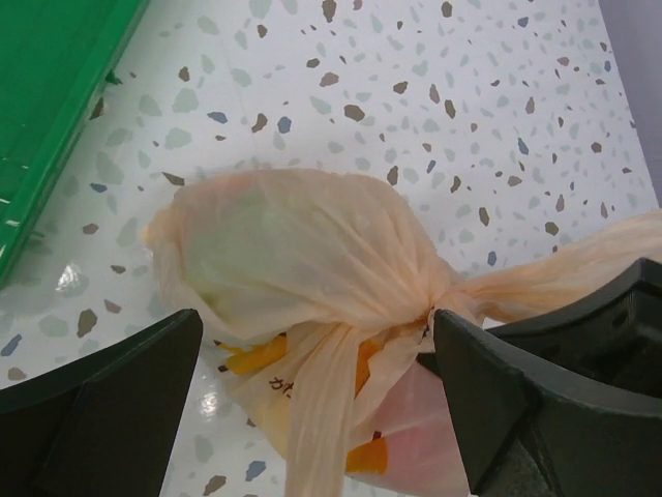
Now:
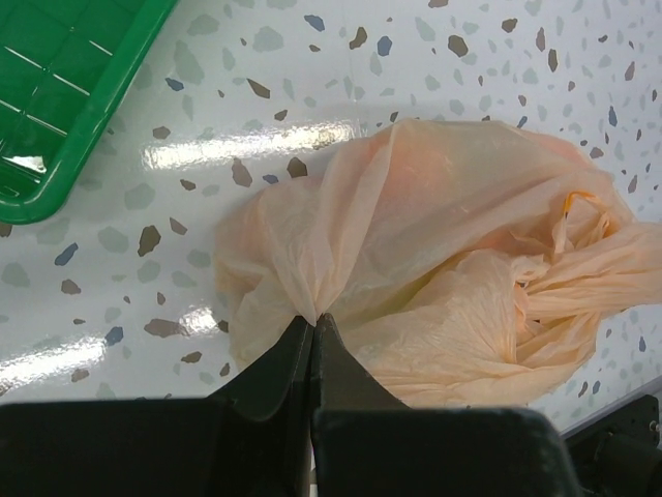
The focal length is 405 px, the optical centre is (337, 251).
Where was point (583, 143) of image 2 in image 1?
[498, 174]
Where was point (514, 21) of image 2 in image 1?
[405, 83]
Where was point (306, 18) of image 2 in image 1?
[209, 115]
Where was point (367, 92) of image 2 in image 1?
[274, 165]
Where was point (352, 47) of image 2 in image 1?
[254, 131]
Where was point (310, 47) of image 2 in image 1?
[216, 137]
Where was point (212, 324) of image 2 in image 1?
hidden
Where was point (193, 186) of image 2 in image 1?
[124, 270]
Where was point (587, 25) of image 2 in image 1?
[476, 74]
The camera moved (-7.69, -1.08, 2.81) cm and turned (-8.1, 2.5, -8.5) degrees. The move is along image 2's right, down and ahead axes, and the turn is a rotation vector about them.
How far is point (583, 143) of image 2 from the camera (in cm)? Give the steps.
Match in image 1: (498, 174)
Lens distortion: small
Corrected for the turn = (498, 174) rotated by (8.1, -2.5, 8.5) degrees = (497, 139)
Parallax in x = 497 − 583 = -86 px
Pixels from centre = 497 − 337 = 160 px
Depth = (focal length × move right − pixels from centre × move ahead) ÷ parallax = (405 × (-7.69) − 160 × 2.81) ÷ (-86) = (-3114.45 − 449.6) ÷ (-86) = -3564.05 ÷ (-86) = 41.4 cm
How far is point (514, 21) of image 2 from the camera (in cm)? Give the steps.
Match in image 1: (405, 83)
Lens distortion: small
Corrected for the turn = (405, 83) rotated by (8.1, -2.5, 8.5) degrees = (421, 25)
Parallax in x = 421 − 514 = -93 px
Pixels from centre = 421 − 337 = 84 px
Depth = (focal length × move right − pixels from centre × move ahead) ÷ parallax = (405 × (-7.69) − 84 × 2.81) ÷ (-93) = (-3114.45 − 236.04) ÷ (-93) = -3350.49 ÷ (-93) = 36.0 cm
